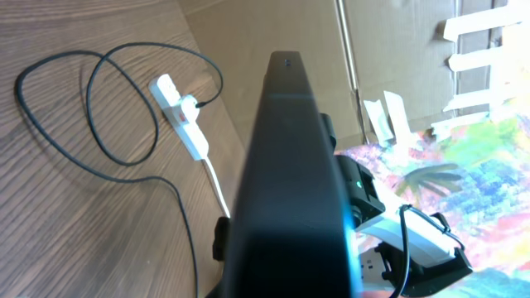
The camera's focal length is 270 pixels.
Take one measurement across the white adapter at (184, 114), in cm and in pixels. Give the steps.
Physical span ≈ 20.2 cm
Edge pixels: (160, 76), (208, 150)
Span in pixels = √((208 - 160)² + (150 - 76)²) = 88 px
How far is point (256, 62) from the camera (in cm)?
86.3
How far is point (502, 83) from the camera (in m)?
0.854
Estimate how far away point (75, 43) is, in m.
0.388
